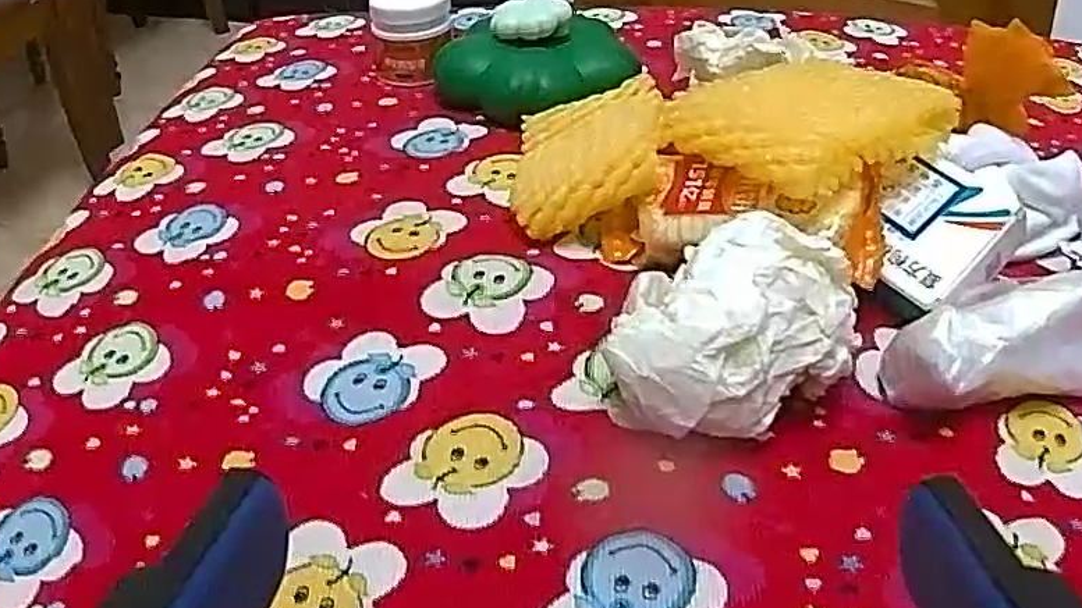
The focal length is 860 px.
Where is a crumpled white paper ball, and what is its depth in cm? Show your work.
Location: (734, 327)
Endpoints: (679, 265), (779, 411)
Apparent span = √((779 − 679)² + (411 − 265)²) = 177 px
Real span ≈ 4.4 cm
Depth = focal length × real span ÷ apparent span = 860 × 4.4 ÷ 177 = 21.4 cm
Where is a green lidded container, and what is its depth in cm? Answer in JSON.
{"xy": [532, 66], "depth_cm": 37.2}
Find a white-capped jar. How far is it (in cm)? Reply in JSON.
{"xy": [410, 31], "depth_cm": 39.5}
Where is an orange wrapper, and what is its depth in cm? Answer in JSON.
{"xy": [1013, 73], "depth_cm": 29.1}
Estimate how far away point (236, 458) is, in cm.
21.1
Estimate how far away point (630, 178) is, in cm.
28.4
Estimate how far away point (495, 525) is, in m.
0.197
